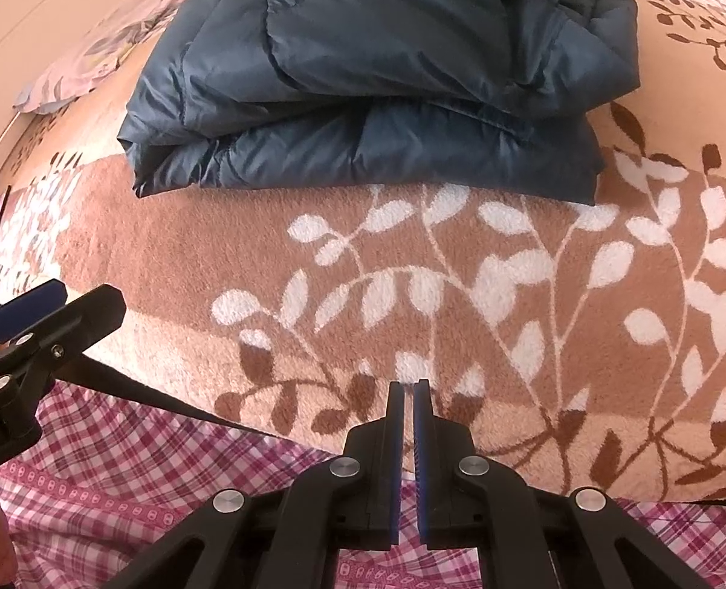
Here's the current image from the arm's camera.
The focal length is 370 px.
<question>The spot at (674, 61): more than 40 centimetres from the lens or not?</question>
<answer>no</answer>
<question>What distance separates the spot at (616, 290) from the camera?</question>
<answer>13.7 centimetres</answer>
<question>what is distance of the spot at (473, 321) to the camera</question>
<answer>15.3 centimetres</answer>
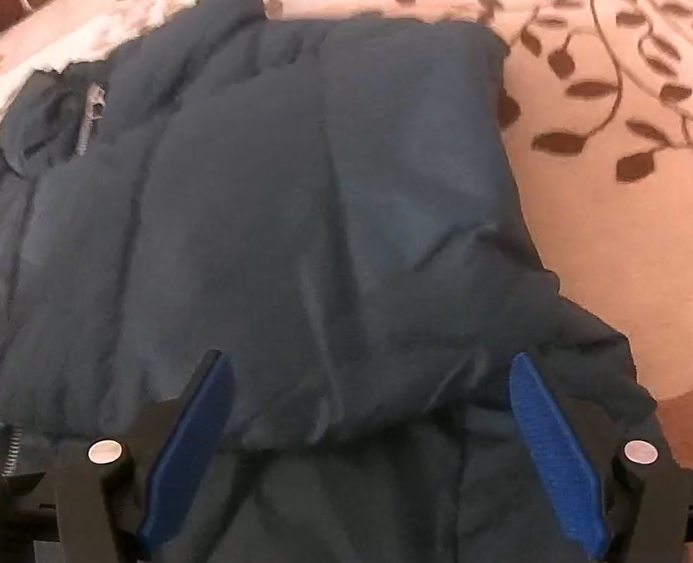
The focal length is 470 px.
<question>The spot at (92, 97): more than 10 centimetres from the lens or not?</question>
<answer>yes</answer>
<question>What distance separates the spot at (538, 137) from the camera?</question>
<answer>20.7 centimetres</answer>
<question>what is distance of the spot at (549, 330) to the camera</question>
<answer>13.2 centimetres</answer>
